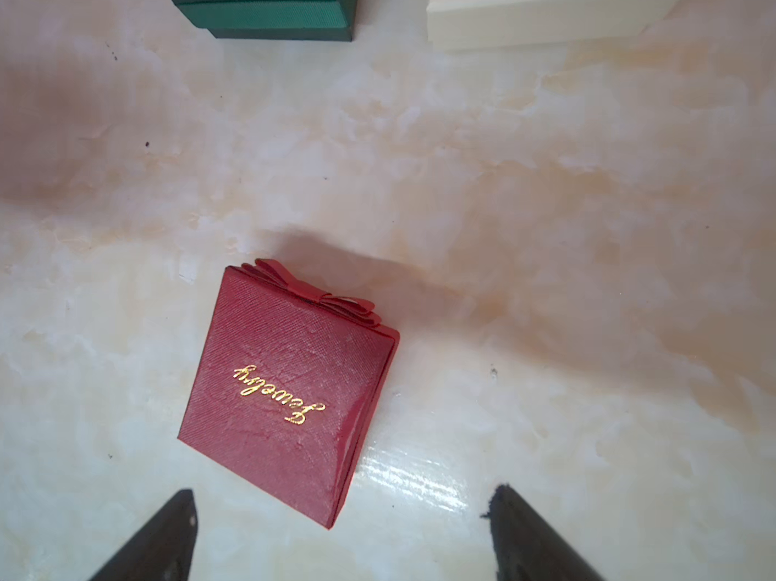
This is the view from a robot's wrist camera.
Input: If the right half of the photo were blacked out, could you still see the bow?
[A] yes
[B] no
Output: [A]
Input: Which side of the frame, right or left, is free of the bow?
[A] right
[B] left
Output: [A]
